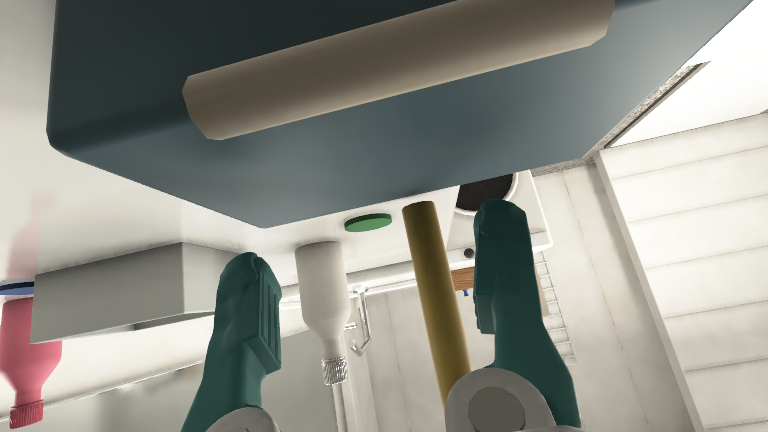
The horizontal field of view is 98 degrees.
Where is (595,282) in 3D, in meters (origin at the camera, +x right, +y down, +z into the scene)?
(2.009, 0.632, 3.180)

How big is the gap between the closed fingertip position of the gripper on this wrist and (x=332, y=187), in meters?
0.03

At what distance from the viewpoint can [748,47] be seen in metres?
1.79

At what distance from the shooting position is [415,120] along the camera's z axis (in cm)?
9.1

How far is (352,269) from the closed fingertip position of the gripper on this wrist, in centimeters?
73.3

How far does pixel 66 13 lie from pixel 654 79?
0.15 metres

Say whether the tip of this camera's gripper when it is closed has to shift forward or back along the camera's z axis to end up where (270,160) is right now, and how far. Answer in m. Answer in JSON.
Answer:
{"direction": "back", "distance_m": 0.025}

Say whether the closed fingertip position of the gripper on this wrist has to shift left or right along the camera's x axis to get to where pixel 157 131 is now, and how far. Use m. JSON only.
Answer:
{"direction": "left", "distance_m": 0.046}

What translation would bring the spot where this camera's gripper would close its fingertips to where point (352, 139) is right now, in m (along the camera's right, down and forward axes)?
(-0.005, -0.034, -0.028)

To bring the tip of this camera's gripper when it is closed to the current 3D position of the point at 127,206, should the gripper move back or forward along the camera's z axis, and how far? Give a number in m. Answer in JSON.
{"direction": "forward", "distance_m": 0.108}

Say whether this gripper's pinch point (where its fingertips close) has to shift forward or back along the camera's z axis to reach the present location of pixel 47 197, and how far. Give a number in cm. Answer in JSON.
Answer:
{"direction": "forward", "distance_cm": 7.5}

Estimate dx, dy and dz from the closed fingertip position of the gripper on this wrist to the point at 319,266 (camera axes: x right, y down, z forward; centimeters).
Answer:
(-8.0, 5.4, 31.6)

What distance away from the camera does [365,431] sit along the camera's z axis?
2.66 meters

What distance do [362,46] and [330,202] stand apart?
95 mm

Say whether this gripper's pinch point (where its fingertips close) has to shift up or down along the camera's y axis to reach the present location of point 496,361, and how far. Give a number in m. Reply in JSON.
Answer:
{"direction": "down", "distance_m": 0.018}

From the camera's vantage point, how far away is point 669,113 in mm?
2470

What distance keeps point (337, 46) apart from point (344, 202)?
3.80 inches

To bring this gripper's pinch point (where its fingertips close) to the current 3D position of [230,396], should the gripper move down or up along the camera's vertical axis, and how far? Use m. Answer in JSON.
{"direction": "down", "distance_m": 0.028}

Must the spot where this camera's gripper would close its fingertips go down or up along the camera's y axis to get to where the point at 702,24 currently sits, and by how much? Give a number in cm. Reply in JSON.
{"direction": "up", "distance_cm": 5.5}

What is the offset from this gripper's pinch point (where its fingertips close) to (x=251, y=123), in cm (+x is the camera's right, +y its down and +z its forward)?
(-1.9, -2.9, -6.3)
